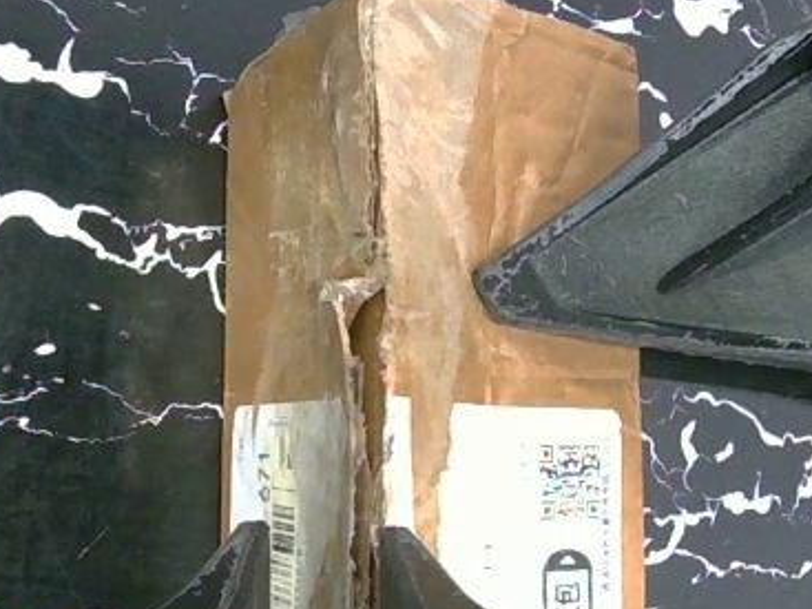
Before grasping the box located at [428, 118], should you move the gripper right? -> Yes
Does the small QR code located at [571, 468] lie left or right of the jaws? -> Right
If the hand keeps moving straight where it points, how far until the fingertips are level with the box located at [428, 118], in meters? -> 0.069 meters
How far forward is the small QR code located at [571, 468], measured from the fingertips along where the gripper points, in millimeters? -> 30 millimeters
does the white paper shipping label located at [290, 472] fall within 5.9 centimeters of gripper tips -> Yes
